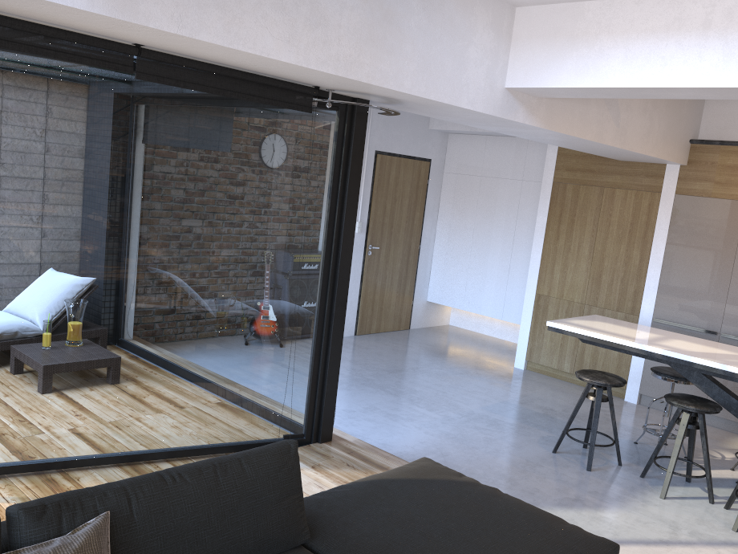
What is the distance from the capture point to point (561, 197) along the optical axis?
23.7ft

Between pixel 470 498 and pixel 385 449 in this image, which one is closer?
pixel 470 498

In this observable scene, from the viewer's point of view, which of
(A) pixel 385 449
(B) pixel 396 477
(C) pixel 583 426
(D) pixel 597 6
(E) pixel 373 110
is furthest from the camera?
(E) pixel 373 110

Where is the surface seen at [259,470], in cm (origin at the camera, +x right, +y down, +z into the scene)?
(-36, 63, 231)

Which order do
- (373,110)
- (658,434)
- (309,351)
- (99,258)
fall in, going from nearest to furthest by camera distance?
1. (99,258)
2. (309,351)
3. (658,434)
4. (373,110)

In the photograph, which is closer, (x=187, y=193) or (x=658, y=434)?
(x=187, y=193)

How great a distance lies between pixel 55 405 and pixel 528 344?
5132mm

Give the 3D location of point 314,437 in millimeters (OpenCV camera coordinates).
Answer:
(-328, 969, 4286)

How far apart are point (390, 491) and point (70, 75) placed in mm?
2380

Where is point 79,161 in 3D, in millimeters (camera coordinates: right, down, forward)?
(-1381, -549, 3413)

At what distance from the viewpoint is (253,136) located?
3.81 m

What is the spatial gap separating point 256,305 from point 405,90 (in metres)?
1.43

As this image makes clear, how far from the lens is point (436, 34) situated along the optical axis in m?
3.64

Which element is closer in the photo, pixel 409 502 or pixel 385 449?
pixel 409 502

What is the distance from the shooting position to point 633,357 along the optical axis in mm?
6740

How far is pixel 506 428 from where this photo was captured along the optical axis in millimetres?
5603

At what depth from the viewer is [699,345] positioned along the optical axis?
511cm

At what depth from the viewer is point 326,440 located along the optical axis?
171 inches

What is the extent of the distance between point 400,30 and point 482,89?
75 centimetres

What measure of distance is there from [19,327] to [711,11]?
3.61 metres

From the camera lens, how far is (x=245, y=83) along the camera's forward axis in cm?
342

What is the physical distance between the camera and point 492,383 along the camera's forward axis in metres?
6.89

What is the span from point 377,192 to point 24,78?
5.12 m
